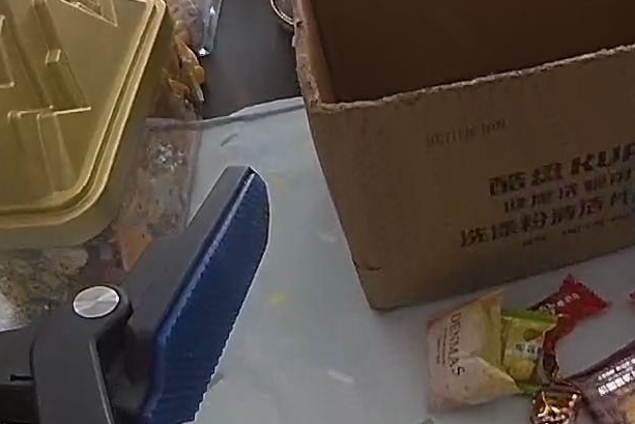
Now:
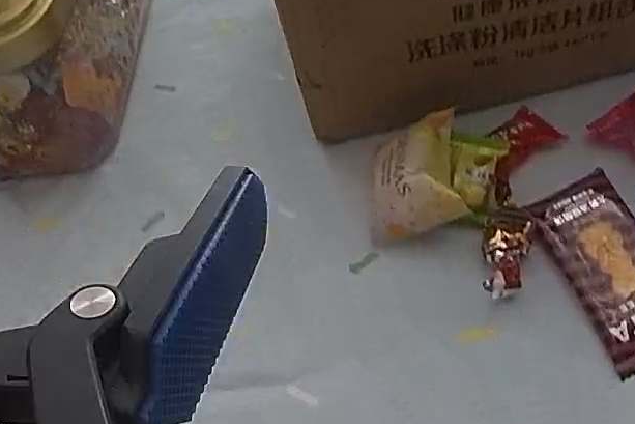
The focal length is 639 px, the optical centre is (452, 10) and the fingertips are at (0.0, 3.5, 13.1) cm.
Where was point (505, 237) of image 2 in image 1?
[553, 411]
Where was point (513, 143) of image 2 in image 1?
[560, 316]
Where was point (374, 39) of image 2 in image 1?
[429, 231]
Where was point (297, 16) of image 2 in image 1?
[354, 215]
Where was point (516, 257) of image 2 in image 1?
out of view
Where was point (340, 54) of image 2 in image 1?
[395, 245]
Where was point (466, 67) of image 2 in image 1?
[515, 247]
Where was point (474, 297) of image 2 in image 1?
out of view
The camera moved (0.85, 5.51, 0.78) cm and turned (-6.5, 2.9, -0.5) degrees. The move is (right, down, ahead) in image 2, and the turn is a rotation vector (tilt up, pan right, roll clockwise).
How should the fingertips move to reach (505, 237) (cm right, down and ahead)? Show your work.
Match in image 1: (553, 411)
Lens distortion: too large to triangulate
Depth ≈ 24.8 cm
Right of the camera ≈ 2.2 cm
Down from the camera ≈ 9.2 cm
Offset = (right, down, depth) - fingertips = (2.2, 9.2, 24.8) - (0.0, 3.5, 13.1) = (2.2, 5.7, 11.7) cm
Between the fingers? no
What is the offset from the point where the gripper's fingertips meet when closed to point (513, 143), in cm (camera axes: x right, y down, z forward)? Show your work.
Match in image 1: (560, 316)
Lens distortion: too large to triangulate
Depth ≈ 29.4 cm
Right of the camera ≈ 2.9 cm
Down from the camera ≈ 6.3 cm
Offset = (right, down, depth) - fingertips = (2.9, 6.3, 29.4) - (0.0, 3.5, 13.1) = (2.9, 2.8, 16.3) cm
Between the fingers? no
